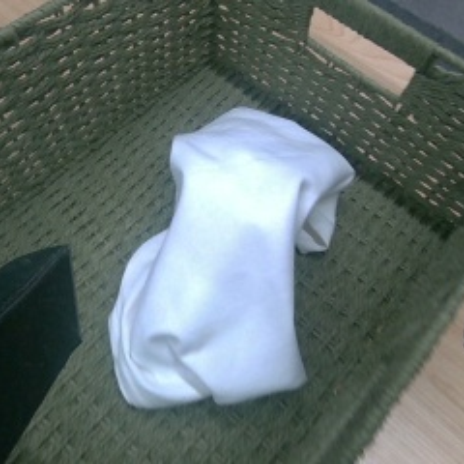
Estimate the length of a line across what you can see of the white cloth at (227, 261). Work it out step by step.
Physical size ≈ 20.2 cm
Edge pixels: (195, 400), (263, 112)
Apparent size = √((263 - 195)² + (400 - 112)²) = 296 px
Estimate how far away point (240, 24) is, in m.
0.327
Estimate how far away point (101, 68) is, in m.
0.282
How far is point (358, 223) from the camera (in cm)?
31.1
